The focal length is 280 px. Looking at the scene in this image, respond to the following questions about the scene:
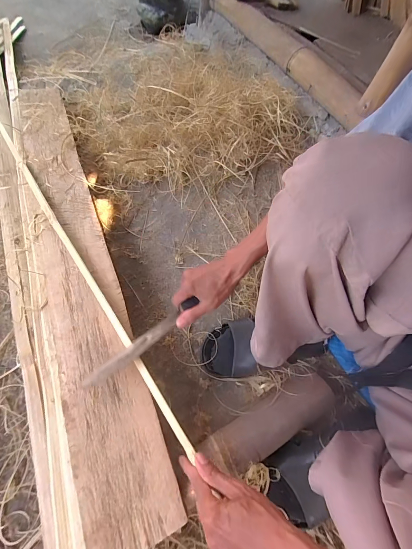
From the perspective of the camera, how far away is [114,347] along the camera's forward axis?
0.470m

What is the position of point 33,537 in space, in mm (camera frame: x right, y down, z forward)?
(-261, 388, 455)

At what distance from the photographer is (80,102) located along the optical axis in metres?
0.813

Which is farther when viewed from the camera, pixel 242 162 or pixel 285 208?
pixel 242 162

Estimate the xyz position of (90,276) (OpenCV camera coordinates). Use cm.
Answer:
(-22.0, -0.3, 52.2)

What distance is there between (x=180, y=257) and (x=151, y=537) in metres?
0.459

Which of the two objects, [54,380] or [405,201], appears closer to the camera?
[405,201]

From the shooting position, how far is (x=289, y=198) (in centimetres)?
19.5

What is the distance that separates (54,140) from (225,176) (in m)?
0.456

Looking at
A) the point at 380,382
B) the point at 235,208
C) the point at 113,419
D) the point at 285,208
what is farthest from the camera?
the point at 235,208

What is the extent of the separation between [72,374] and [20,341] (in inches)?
6.06

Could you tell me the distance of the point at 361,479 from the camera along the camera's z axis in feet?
1.015

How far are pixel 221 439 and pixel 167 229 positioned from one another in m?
0.453

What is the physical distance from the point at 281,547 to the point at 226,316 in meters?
0.354

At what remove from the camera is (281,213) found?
208mm

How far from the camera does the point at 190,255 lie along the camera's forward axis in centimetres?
66.1

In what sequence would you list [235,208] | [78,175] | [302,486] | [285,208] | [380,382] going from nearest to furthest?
[285,208], [380,382], [302,486], [78,175], [235,208]

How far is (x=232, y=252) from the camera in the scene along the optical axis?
0.476 meters

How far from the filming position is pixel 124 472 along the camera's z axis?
0.406m

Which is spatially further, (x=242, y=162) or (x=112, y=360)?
(x=242, y=162)

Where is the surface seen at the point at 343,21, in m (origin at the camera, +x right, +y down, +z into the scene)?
(0.465, -0.860, 0.847)

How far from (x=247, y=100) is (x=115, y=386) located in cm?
77.5

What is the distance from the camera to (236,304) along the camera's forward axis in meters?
0.619
